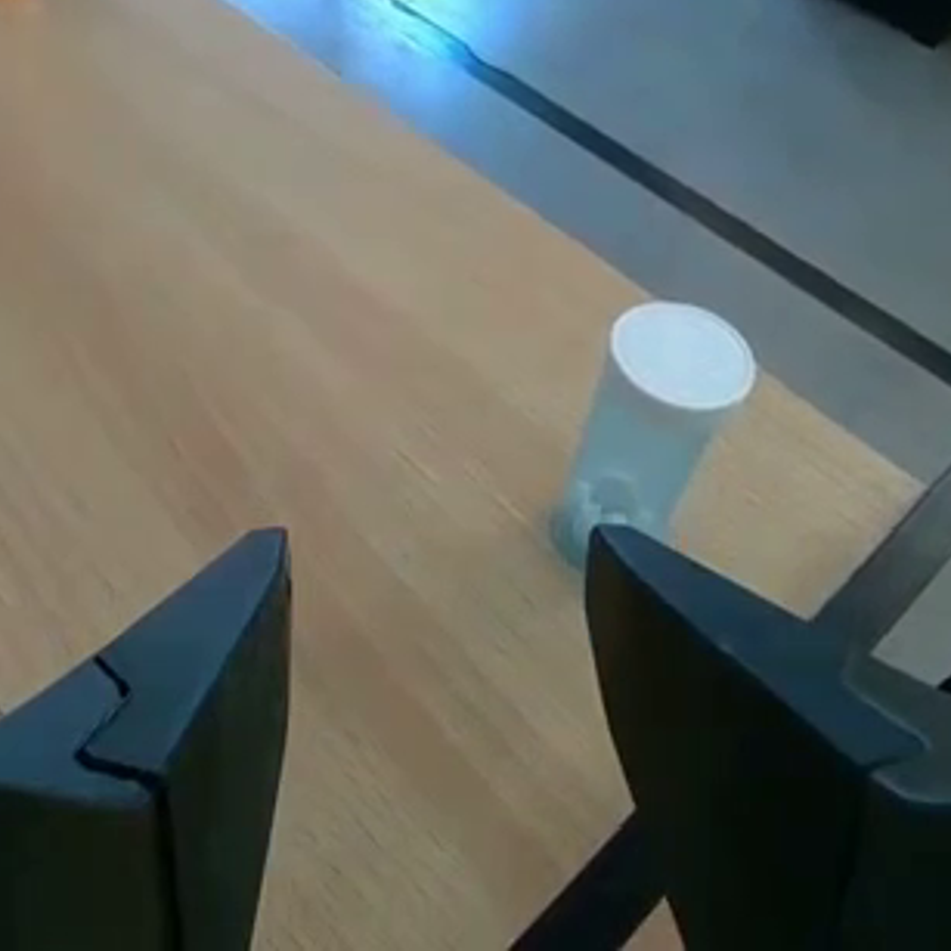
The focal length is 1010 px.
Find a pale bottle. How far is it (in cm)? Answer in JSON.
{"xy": [667, 425], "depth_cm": 17.9}
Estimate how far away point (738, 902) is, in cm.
7.4
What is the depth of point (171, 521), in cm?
22.1
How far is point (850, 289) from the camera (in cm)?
178.8
